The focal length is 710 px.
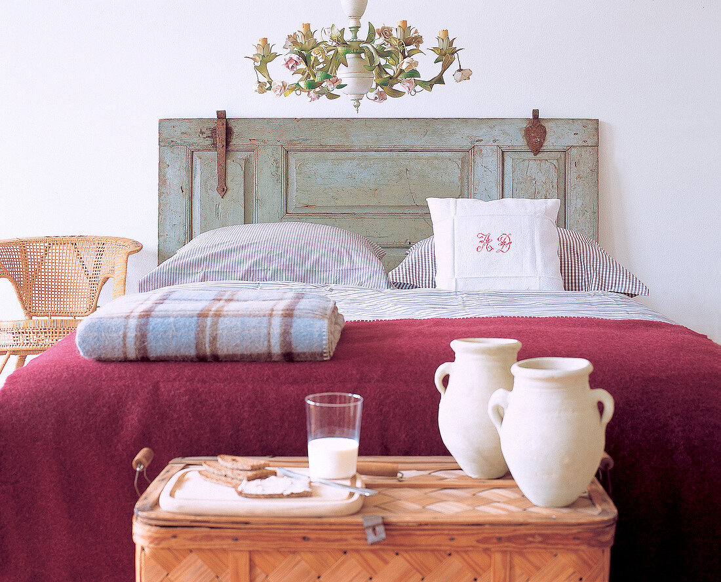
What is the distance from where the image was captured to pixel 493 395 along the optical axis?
938 millimetres

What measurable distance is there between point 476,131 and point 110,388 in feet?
7.51

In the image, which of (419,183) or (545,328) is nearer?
(545,328)

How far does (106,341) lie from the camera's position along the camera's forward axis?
1234mm

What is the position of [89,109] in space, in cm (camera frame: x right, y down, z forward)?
(-121, -81, 315)

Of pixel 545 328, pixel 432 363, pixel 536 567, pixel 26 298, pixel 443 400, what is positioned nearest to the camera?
pixel 536 567

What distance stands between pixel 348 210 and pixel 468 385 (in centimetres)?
220

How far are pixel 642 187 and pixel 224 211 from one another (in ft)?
6.08

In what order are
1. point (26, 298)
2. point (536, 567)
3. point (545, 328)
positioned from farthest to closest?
1. point (26, 298)
2. point (545, 328)
3. point (536, 567)

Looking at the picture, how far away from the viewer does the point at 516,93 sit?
312cm

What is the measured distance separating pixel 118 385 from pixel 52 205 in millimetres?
2289

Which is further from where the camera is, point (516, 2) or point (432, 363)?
point (516, 2)

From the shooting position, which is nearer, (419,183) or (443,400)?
(443,400)

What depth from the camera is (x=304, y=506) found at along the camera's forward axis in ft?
2.83

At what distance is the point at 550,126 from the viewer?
10.1 feet

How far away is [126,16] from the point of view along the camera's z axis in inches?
124

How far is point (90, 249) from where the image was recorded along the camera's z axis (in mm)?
3010

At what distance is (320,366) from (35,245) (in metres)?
2.22

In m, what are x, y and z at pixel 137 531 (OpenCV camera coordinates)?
(-0.27, 0.29, 0.86)

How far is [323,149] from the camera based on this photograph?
311cm

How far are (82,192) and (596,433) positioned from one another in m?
2.82

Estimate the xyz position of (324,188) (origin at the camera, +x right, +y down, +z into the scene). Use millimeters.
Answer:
(-157, -453, 3109)

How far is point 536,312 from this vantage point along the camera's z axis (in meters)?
1.83
